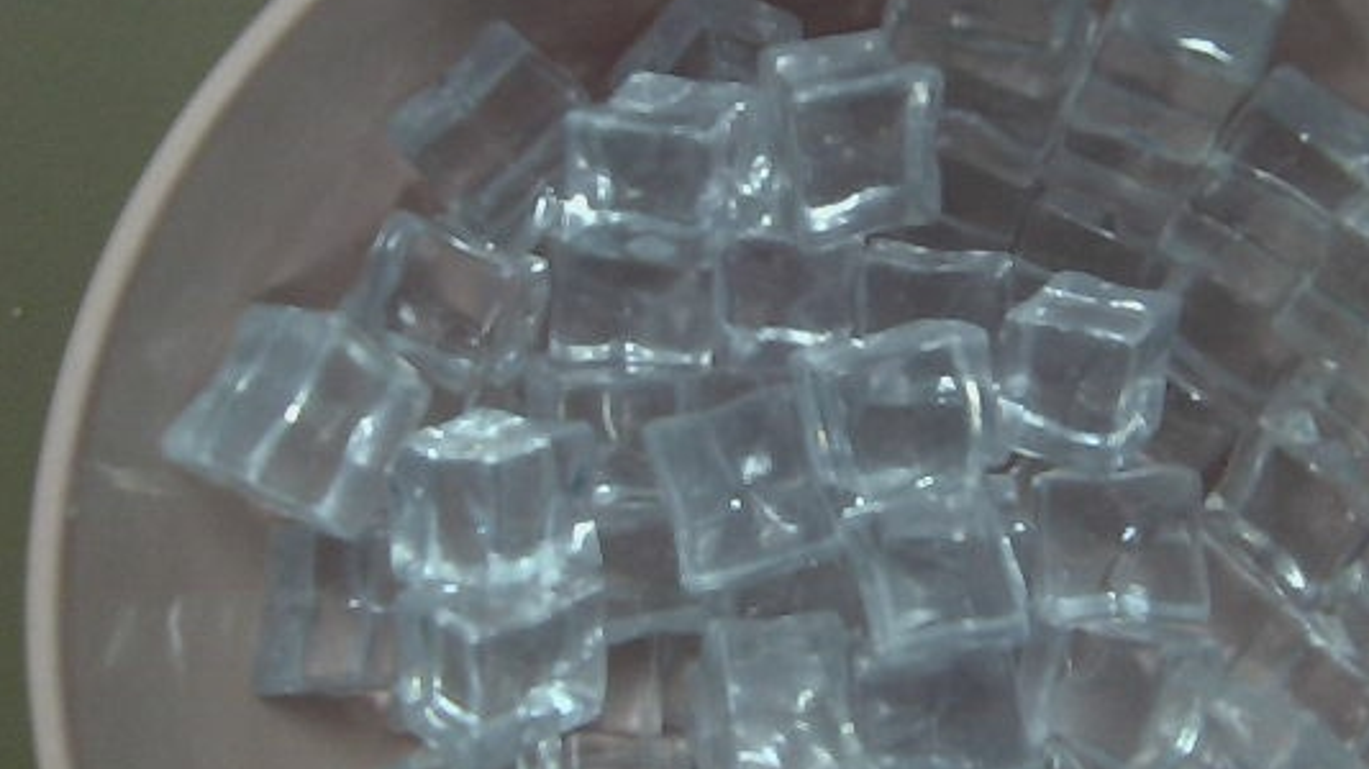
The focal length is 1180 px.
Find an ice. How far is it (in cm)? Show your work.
Position in the image: (308, 406)
Endpoints: (259, 504), (347, 322)
Size in pixels = √((347 − 259)² + (504 − 322)²) = 202 px
Actual size ≈ 2.8 cm
Distance = focal length × actual size / size in pixels = 1180 × 2.8 / 202 = 16.4 cm
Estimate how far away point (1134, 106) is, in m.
0.161
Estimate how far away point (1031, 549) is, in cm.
17.6
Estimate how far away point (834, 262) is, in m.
0.172
